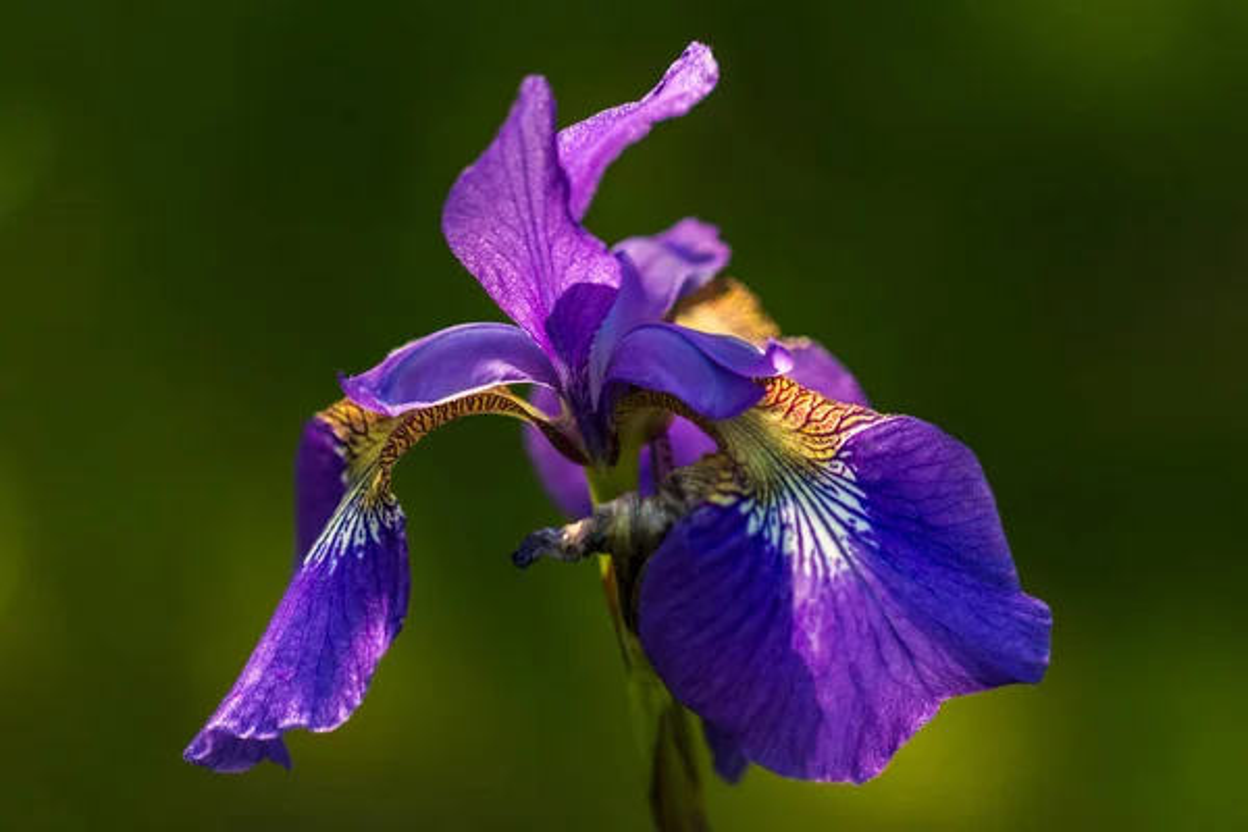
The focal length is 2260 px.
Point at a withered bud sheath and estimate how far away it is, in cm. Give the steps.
Pixel: (625, 529)
Edges: (523, 568), (716, 477)
Span in the image = √((716 - 523)² + (568 - 477)²) = 213 px
Real span ≈ 1.9 cm
Depth = focal length × real span / span in the image = 2260 × 1.9 / 213 = 20.2 cm
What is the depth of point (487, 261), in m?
0.206
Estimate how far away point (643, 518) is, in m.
0.200
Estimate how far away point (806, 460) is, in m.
0.205
